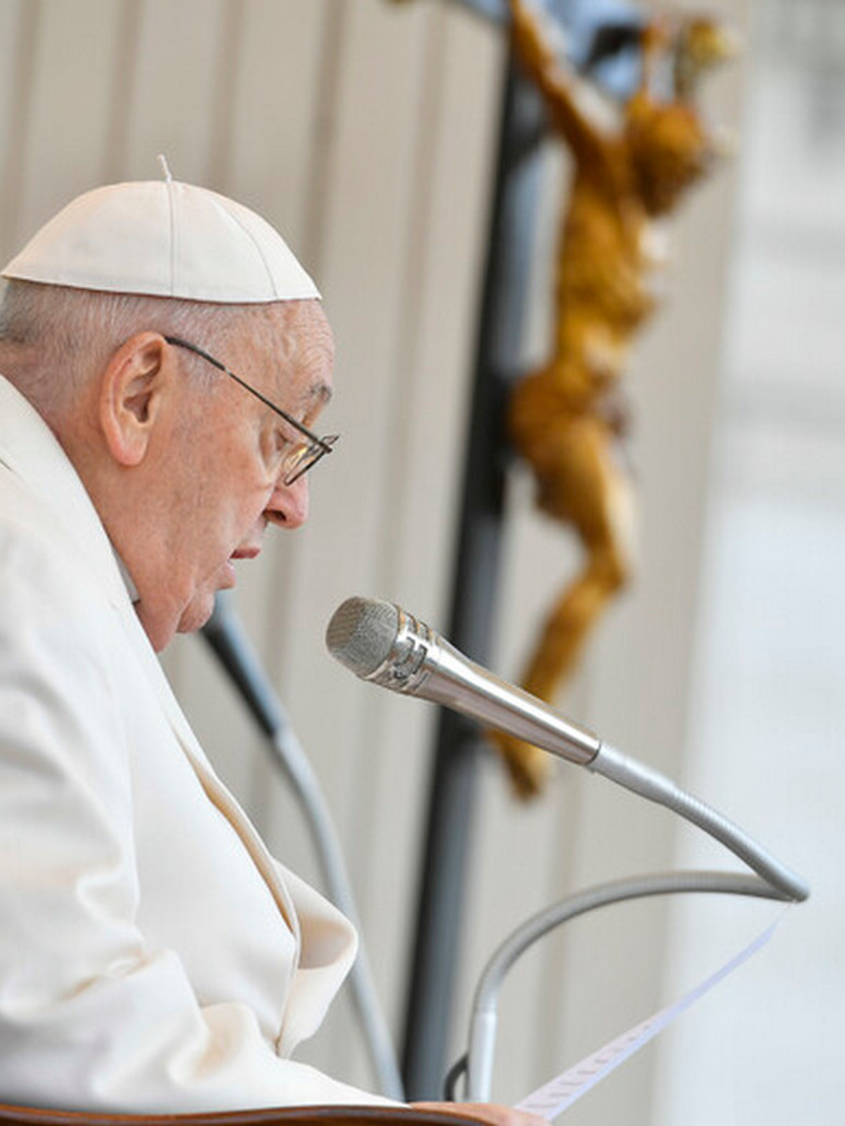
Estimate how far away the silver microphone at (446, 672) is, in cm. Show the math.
Opposite edges: (324, 634), (602, 745)
Actual size parallel to the image plane ≈ 15.8 cm
Apparent size = sqrt((602 - 324)^2 + (745 - 634)^2) = 299 px
Focal length ≈ 18490 px
Distance from the camera = focal length * actual size / apparent size = 18490 * 15.8 / 299 = 977.1 cm
